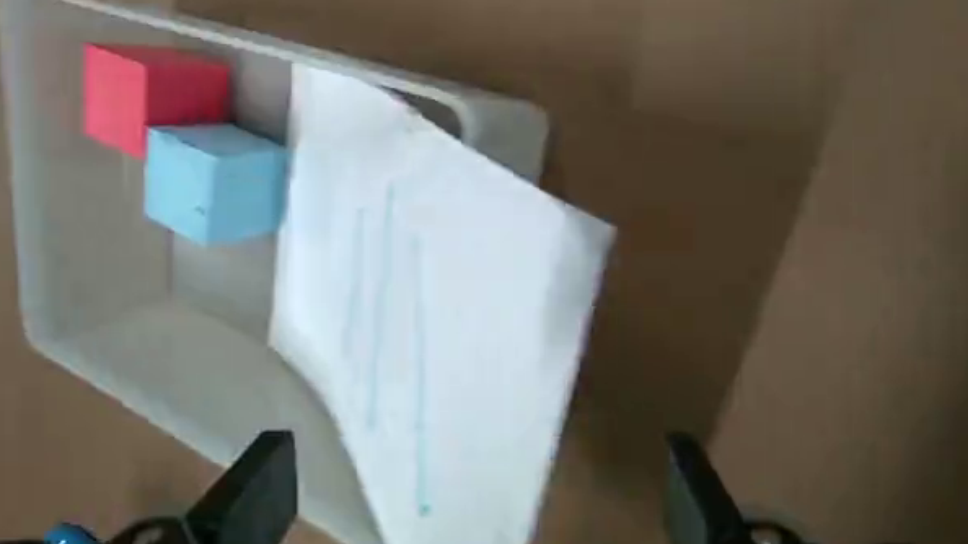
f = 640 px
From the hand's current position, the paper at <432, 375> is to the left.
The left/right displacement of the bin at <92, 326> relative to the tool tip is 30.7 centimetres left.
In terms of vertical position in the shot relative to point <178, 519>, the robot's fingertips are further up.
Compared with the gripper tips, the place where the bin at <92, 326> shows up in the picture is higher.
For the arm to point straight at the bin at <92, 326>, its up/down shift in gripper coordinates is 5.3 centimetres down.
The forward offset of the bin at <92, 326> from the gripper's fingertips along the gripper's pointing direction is 29.3 centimetres.
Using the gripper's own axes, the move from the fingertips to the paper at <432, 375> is 3.0 centimetres left, 2.4 centimetres down and 11.4 centimetres forward.
